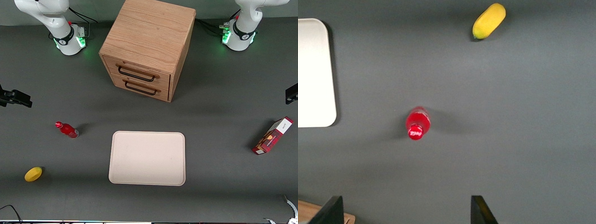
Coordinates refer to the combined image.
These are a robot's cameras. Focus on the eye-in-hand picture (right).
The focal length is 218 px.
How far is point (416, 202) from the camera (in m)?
0.613
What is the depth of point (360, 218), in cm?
62.9
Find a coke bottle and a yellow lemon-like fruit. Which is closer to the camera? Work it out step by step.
Coke bottle: pixel (418, 123), depth: about 40.0 cm
Yellow lemon-like fruit: pixel (489, 20), depth: about 46.9 cm
Compare the depths: 40.0 < 46.9
Closer: coke bottle
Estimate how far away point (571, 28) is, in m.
0.510
